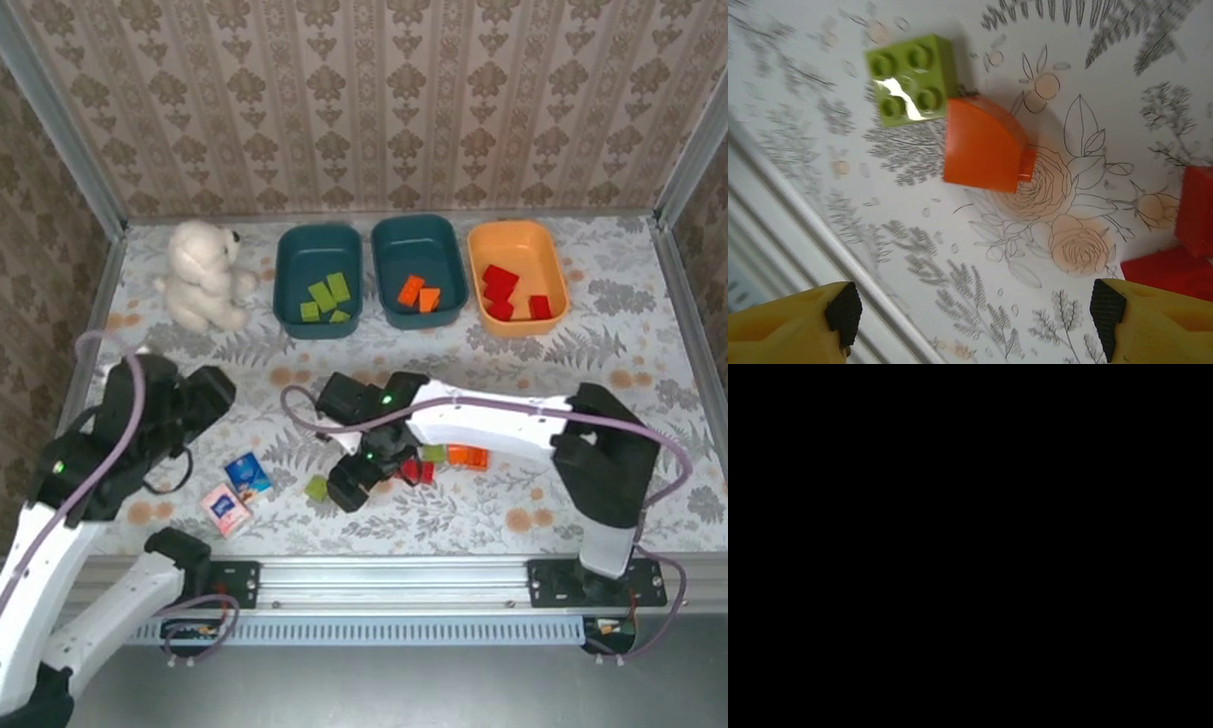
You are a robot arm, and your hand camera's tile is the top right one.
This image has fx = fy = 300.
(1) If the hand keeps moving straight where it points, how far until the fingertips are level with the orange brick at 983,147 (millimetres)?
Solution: 32mm
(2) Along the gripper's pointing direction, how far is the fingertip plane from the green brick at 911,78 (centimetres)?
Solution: 5.4cm
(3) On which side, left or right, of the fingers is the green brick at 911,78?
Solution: left
